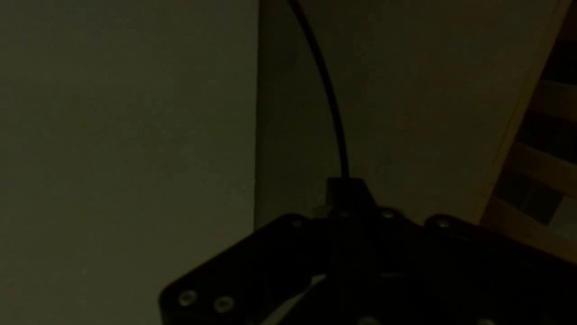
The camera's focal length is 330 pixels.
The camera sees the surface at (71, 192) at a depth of 20 cm.
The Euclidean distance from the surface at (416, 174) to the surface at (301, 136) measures 8 cm.
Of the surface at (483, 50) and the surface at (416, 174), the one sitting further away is the surface at (416, 174).
